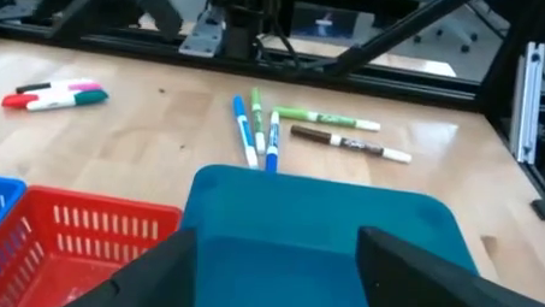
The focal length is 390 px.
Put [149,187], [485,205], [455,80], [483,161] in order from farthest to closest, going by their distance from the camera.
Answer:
1. [455,80]
2. [483,161]
3. [485,205]
4. [149,187]

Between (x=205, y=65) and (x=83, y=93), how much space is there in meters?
0.178

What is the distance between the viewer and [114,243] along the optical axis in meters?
0.269

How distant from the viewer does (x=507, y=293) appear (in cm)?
6.9

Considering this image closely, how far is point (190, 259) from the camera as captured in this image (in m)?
0.092

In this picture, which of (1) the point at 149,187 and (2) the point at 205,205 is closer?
(2) the point at 205,205

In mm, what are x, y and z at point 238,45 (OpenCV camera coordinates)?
(-49, -153, 556)

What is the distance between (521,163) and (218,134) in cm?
36.0

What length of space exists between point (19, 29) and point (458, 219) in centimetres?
62.4

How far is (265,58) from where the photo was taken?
0.570 meters

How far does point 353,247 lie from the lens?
32.0 cm

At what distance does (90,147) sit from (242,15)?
0.905 feet

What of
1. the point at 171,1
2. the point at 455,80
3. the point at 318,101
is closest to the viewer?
the point at 171,1

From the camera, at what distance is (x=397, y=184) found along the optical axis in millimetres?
414

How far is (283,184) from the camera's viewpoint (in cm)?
29.3

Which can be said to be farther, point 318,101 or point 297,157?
point 318,101

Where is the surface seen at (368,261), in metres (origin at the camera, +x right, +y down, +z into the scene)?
(0.024, 0.027, 0.099)

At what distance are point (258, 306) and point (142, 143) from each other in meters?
0.219

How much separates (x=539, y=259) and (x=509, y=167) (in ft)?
0.473

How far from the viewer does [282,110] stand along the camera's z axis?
48.7 cm

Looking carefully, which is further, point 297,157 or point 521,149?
point 521,149

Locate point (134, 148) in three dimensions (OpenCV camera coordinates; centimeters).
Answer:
(-14.4, -0.5, 39.4)

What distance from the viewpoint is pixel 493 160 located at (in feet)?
1.578
